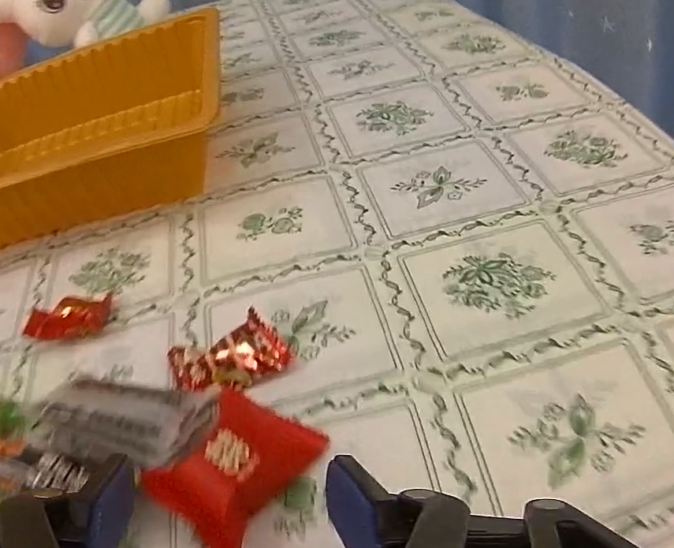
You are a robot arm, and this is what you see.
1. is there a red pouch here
Yep.
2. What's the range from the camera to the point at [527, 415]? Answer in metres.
0.218 m.
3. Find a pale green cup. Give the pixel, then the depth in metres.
Not visible.
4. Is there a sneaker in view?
Nope.
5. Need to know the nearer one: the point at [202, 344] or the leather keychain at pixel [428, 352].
Not in the image.
